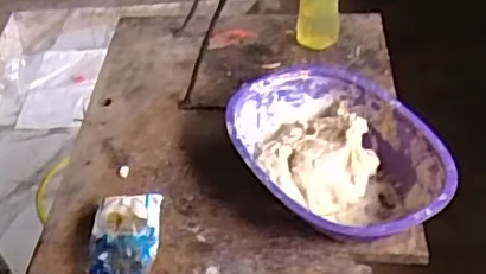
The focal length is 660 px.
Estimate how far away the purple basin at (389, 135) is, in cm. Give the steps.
Edges: (255, 79), (423, 222)
Real size ≈ 28.6 cm
Size in pixels = √((423 - 255)² + (222 - 79)²) = 221 px
Distance from the camera = focal length · real size / size in pixels = 660 · 28.6 / 221 = 85.4 cm
